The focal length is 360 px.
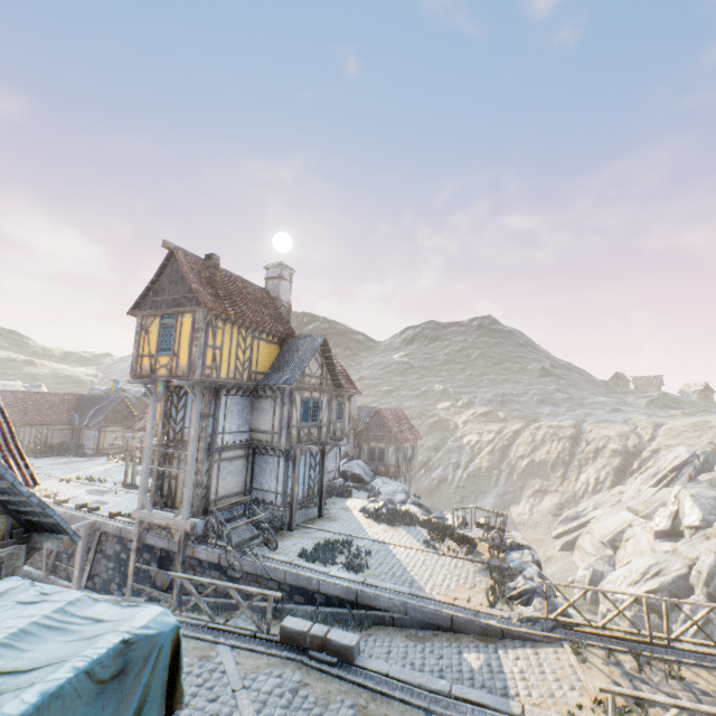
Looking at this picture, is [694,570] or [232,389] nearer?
[232,389]

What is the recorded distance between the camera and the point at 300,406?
18.6m

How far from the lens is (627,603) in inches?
395

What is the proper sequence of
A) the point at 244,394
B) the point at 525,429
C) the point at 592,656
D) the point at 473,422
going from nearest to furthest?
the point at 592,656
the point at 244,394
the point at 525,429
the point at 473,422

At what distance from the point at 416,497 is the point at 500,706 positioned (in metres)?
16.6

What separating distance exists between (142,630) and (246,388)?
13.7 metres

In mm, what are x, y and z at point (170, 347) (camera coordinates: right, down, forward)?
(-8134, -461, 15539)

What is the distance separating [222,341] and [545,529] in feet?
142

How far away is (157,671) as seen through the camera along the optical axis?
4.71m

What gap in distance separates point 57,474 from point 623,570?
44.3 meters

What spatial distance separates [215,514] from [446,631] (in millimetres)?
9714

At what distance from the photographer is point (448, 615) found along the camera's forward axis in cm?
1093

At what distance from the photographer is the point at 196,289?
15.2 m

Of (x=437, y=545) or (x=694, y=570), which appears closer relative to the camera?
(x=437, y=545)

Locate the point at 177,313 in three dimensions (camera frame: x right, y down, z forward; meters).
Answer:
(-7.88, -1.93, 15.61)

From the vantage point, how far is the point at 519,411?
76.4 metres

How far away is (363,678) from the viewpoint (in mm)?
8211

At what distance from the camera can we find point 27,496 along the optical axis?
19.8 feet

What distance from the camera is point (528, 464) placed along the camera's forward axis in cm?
5422

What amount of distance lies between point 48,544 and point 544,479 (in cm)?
5645

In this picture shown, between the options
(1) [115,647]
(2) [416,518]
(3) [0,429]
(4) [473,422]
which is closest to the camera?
(1) [115,647]

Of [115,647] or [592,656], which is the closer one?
[115,647]

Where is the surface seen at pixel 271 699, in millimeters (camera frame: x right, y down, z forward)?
(-1824, 7190, 7531)
